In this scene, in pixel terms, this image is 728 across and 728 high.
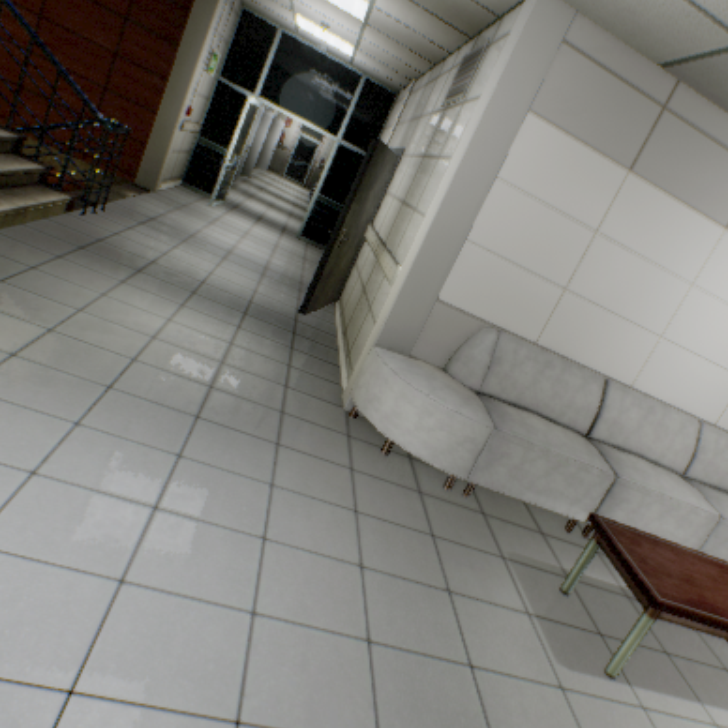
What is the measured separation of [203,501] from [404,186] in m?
4.52

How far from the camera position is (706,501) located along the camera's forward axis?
4568 mm

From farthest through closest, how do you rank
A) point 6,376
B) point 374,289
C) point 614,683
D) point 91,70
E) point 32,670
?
point 91,70 → point 374,289 → point 6,376 → point 614,683 → point 32,670

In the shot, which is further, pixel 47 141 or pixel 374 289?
pixel 47 141

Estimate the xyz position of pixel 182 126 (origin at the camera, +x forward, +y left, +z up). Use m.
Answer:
(10.00, 2.74, 3.69)

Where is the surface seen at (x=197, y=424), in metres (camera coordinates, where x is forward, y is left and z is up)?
(3.67, 0.94, -0.37)

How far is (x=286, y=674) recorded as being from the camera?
2206 millimetres

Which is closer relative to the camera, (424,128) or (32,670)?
(32,670)

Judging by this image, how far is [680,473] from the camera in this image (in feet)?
16.3

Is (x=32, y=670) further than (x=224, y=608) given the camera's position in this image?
No

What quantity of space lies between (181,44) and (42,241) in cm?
523

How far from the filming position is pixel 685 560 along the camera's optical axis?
3.38m

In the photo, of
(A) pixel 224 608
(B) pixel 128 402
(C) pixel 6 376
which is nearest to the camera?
(A) pixel 224 608

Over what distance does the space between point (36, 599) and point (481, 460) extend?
2.75 meters

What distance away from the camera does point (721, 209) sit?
14.8ft

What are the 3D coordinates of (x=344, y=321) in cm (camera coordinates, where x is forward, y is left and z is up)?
(691, 18, 47)

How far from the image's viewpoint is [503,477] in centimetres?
415

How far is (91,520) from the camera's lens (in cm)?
258

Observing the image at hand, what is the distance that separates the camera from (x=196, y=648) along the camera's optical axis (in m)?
2.17

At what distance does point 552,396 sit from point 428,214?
1.73 meters

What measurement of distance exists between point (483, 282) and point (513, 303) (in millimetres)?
305

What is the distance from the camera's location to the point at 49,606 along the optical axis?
2124 mm

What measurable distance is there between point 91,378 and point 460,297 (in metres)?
2.57
